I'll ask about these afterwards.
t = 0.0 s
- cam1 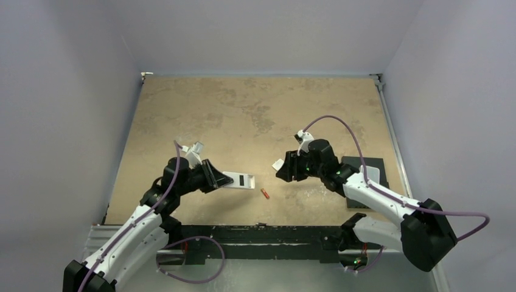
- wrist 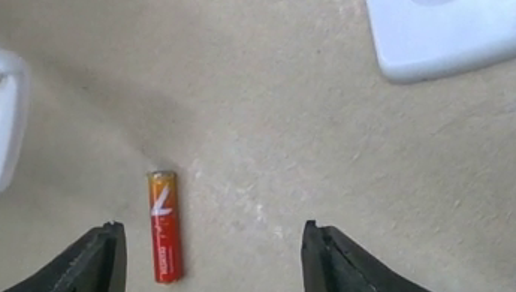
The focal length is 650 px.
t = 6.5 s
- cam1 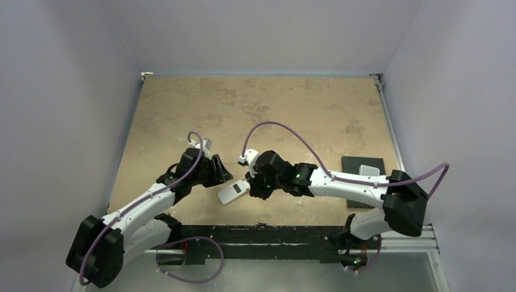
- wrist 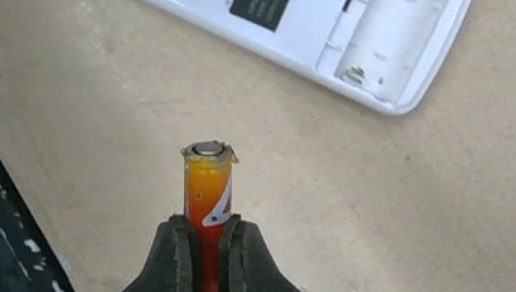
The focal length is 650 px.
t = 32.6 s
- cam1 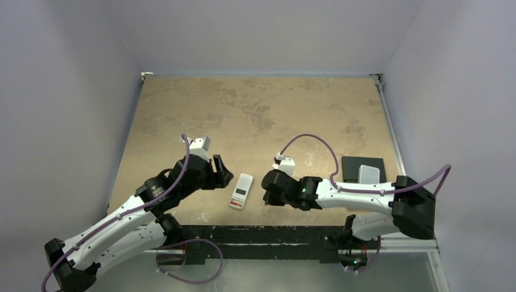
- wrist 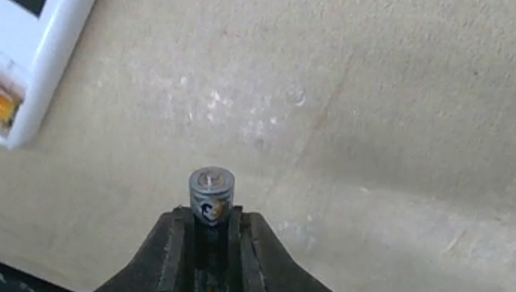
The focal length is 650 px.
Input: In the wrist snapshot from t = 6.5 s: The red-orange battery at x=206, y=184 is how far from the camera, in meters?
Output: 0.139 meters
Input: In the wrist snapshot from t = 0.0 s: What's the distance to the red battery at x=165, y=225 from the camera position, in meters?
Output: 0.251 meters
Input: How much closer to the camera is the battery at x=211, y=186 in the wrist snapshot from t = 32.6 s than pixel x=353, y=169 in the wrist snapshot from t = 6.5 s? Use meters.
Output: 0.088 meters
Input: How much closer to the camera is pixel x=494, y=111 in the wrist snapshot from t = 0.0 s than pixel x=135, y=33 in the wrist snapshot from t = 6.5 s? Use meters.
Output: 0.034 meters
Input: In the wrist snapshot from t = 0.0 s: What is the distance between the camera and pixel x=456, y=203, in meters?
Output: 0.209 meters
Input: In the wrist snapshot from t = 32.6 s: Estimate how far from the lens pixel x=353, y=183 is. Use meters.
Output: 0.196 meters
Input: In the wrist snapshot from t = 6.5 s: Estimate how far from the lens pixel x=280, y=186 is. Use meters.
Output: 0.234 meters
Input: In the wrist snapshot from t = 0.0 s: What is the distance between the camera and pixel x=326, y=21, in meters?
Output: 0.226 meters
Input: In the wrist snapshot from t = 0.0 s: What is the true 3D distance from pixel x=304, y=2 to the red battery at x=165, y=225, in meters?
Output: 0.099 meters
